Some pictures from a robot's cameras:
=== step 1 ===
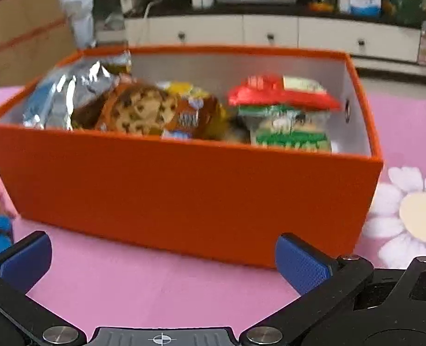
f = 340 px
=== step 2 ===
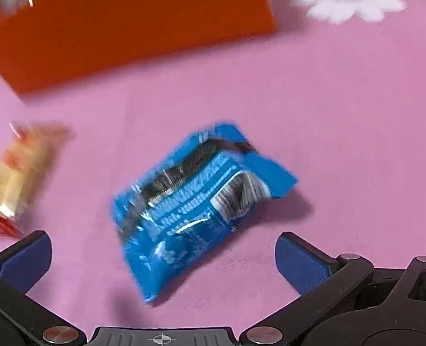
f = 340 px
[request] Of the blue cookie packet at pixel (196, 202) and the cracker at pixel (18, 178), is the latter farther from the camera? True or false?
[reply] True.
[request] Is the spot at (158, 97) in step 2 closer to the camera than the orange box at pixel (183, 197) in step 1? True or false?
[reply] False.
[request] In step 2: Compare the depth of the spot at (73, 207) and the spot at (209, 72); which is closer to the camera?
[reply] spot at (73, 207)
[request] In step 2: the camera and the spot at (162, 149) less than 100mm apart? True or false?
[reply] False.
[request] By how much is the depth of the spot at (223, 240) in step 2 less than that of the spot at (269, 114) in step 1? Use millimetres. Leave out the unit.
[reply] 52
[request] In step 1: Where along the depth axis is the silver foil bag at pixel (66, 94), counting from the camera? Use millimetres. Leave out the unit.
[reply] 241
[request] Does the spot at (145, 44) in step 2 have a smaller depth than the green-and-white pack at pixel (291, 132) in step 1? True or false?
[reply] False.
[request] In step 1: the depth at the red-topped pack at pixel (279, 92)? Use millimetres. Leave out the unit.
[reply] 253
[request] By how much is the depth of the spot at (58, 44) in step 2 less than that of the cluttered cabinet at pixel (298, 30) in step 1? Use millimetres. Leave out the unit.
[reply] 1088
